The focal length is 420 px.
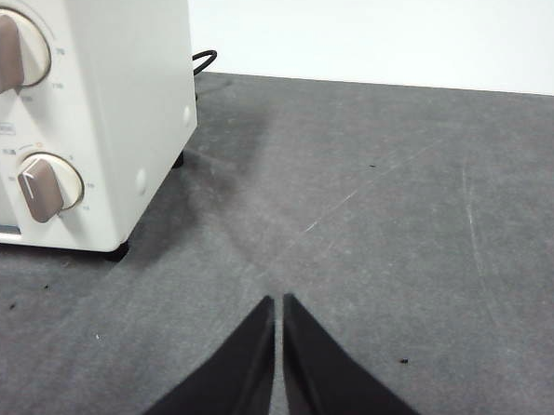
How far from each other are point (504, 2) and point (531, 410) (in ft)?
1.908

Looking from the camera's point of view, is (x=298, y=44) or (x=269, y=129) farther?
(x=298, y=44)

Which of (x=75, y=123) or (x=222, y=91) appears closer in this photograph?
(x=75, y=123)

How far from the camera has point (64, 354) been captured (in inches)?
9.41

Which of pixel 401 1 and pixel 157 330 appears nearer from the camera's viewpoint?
pixel 157 330

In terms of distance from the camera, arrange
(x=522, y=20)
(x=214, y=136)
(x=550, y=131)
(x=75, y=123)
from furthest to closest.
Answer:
(x=522, y=20) > (x=550, y=131) > (x=214, y=136) > (x=75, y=123)

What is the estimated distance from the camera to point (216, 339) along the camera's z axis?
0.830 ft

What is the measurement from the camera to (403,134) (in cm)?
52.1

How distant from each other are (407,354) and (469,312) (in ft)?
0.203

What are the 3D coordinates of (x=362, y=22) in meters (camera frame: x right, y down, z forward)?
(0.129, -0.279, 0.636)

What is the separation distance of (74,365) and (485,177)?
406 millimetres

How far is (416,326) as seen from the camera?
0.881 feet

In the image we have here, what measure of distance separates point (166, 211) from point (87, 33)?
17.7 cm

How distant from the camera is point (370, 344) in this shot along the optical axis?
0.255 m

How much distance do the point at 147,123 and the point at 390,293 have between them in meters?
0.207

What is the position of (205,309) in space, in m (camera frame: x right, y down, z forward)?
(-0.046, 0.066, 0.272)

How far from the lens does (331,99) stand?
617mm

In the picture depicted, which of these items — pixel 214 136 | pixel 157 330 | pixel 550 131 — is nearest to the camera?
pixel 157 330

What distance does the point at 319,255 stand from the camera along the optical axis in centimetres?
32.3

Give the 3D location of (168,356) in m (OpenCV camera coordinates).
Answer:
(-0.062, 0.086, 0.241)

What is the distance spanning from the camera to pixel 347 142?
0.495 metres

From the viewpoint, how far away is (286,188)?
403mm

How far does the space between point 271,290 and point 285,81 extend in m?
0.467
